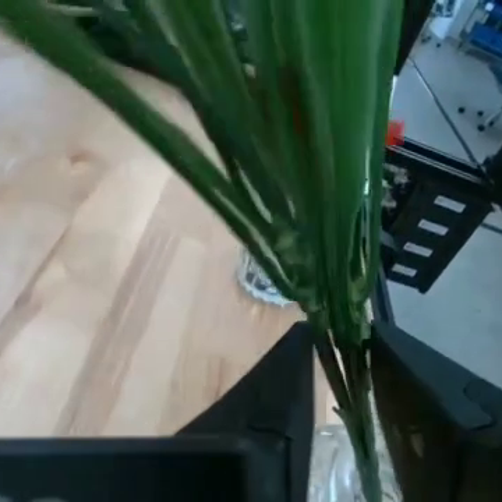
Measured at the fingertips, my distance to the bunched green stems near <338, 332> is 12 mm.
